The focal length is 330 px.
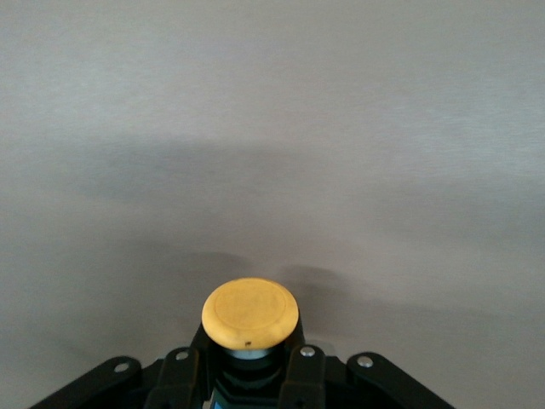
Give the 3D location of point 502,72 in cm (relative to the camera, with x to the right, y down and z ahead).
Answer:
(10.2, -6.0, 14.6)

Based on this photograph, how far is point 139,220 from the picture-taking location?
0.18 m

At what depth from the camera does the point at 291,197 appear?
0.553 ft

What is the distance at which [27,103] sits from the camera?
18.4 centimetres

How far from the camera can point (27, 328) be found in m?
0.21

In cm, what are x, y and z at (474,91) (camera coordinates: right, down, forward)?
(9.2, -5.2, 14.9)

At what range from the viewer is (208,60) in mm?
164

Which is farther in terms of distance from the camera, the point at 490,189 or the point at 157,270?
the point at 157,270

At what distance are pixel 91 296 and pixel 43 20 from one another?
156mm

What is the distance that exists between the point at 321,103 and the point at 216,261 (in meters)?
0.10

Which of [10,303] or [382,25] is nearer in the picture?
[382,25]

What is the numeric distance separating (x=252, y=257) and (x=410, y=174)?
0.09 metres

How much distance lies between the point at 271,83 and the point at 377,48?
0.171 feet

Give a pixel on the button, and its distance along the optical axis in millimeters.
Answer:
(249, 317), 127 millimeters

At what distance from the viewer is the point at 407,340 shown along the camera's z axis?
6.79 inches

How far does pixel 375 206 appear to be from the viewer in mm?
165

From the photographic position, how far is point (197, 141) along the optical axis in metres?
0.17

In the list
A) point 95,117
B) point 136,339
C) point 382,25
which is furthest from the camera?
point 136,339
